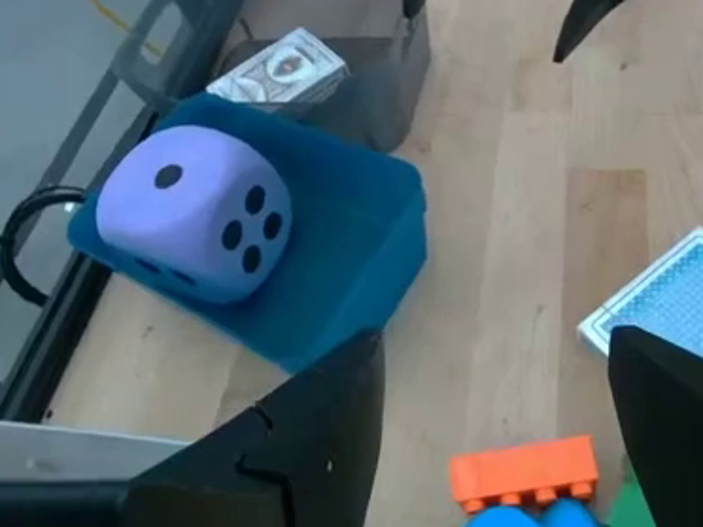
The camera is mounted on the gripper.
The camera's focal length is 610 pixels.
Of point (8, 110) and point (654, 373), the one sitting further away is point (8, 110).
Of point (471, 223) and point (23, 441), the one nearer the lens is point (23, 441).
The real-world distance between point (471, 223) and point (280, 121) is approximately 13.1 cm.
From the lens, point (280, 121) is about 37.2 cm away.
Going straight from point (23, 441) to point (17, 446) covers 1.8 cm.
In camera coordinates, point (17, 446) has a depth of 32.5 cm.
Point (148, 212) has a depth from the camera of 34.0 cm.
